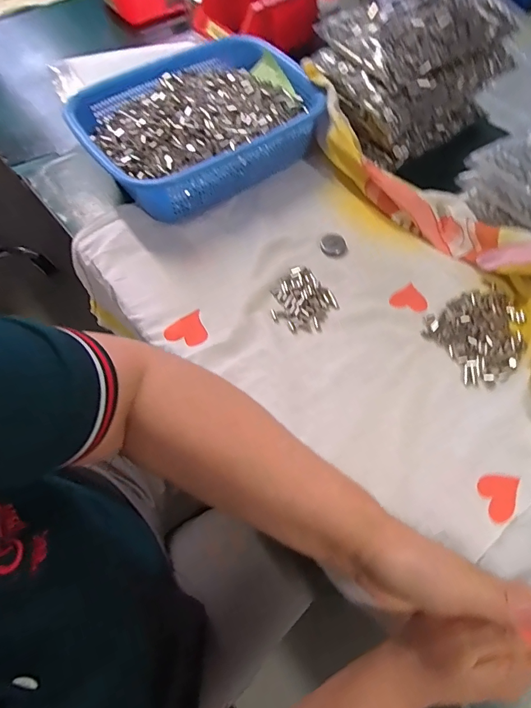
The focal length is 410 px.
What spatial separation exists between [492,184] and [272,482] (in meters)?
0.422

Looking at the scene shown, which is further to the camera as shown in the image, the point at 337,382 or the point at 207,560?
the point at 207,560

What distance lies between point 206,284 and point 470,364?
30.4cm

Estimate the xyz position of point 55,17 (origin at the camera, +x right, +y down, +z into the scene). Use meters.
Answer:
(-0.369, -0.609, 0.868)

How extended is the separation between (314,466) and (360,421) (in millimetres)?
137

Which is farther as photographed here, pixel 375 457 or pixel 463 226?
pixel 463 226

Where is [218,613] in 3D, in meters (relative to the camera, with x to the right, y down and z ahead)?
(-0.047, 0.292, 0.446)

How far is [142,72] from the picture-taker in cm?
58.9

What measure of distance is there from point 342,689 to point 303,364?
0.274 meters

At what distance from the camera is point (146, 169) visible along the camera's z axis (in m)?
0.518

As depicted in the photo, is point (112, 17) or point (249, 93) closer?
point (249, 93)

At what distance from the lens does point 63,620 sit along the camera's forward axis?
261mm

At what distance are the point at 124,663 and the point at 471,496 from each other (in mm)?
301

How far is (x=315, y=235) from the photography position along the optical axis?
50.4 cm

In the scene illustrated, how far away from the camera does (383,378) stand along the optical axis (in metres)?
0.401

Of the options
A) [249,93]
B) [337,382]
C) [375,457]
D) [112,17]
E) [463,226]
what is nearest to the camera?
[375,457]

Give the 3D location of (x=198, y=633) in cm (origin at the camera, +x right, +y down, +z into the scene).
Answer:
(-6.3, 28.1, 40.2)

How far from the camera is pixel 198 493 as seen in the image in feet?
0.920

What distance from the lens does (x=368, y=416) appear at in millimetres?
386

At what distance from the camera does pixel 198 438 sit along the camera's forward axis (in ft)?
0.849

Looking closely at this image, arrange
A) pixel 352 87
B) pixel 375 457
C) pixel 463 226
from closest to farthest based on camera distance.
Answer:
pixel 375 457 < pixel 463 226 < pixel 352 87

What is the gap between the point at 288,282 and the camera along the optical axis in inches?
18.47

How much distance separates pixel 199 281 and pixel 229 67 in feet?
1.095
